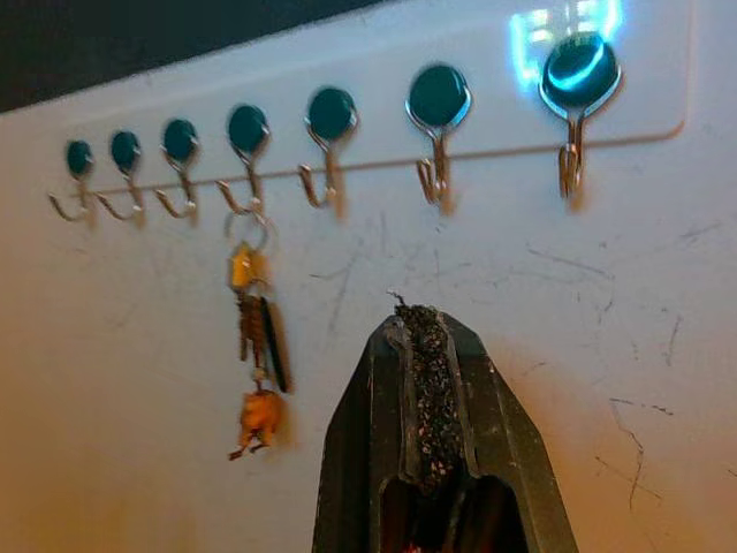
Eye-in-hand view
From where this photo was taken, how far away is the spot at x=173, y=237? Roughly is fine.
19cm

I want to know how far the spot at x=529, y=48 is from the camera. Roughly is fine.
11cm

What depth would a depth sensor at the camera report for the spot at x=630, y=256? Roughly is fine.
11cm

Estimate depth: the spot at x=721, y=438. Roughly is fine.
11cm

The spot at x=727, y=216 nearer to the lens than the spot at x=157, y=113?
yes

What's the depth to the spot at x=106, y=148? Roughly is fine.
20cm

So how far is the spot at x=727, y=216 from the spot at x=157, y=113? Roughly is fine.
19cm

